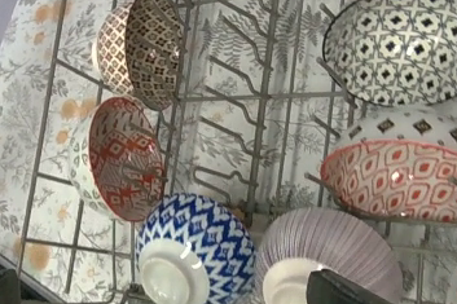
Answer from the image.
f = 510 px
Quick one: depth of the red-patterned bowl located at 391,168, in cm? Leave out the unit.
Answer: 35.0
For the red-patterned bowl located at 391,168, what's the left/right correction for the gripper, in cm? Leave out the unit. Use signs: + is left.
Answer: -16.0
